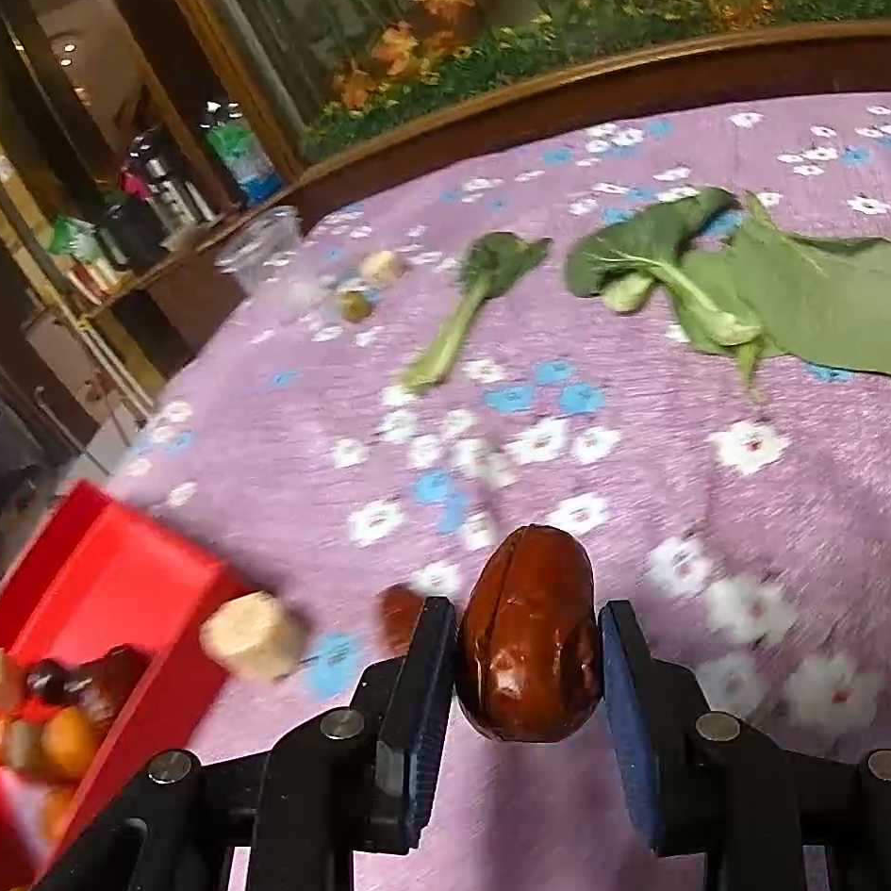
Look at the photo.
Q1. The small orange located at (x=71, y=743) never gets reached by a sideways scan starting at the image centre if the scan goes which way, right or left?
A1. right

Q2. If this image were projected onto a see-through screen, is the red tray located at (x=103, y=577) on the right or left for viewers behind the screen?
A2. right

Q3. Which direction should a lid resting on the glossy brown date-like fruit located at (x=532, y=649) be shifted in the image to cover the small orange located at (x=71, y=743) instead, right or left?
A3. left

